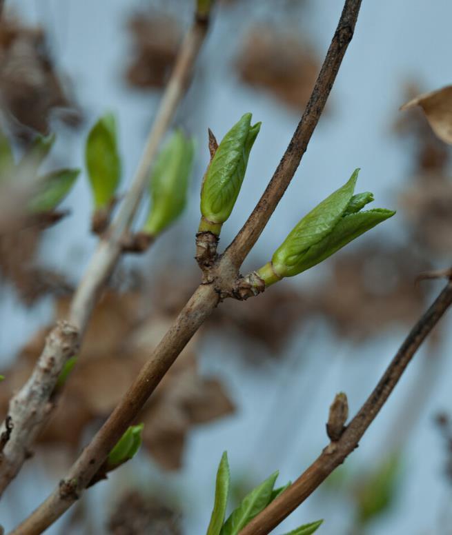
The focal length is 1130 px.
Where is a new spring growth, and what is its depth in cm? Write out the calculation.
Pixel: (323, 232)
Edges: (262, 279), (372, 195)
Apparent size = √((372 − 262)² + (279 − 195)²) = 138 px
Physical size ≈ 2.7 cm
Distance from the camera = focal length × physical size / apparent size = 1130 × 2.7 / 138 = 22.1 cm
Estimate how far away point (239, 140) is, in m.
0.218
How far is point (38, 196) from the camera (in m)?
0.291
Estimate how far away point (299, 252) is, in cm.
21.8
